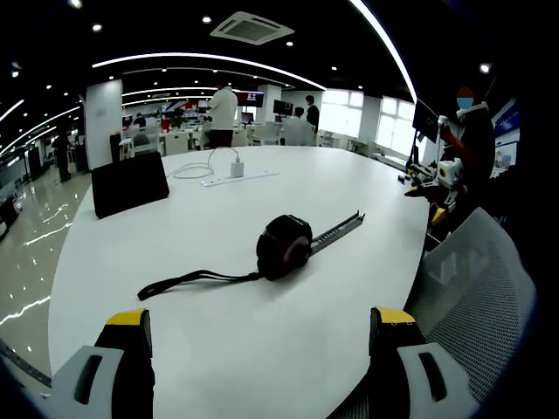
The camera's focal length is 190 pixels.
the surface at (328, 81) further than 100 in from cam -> yep
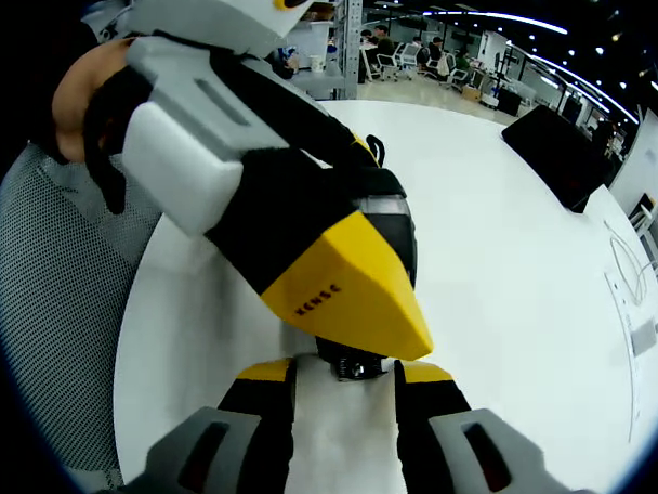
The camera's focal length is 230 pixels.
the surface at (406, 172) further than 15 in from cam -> nope
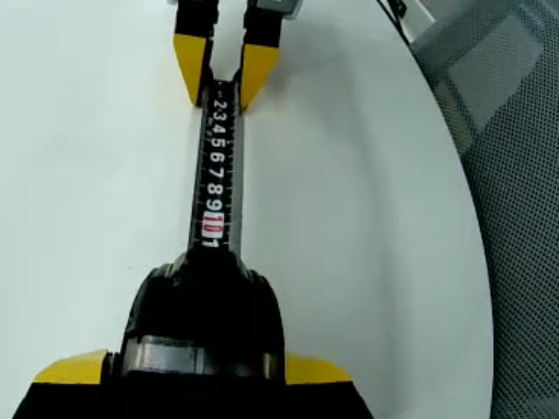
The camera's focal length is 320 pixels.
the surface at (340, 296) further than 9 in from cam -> nope
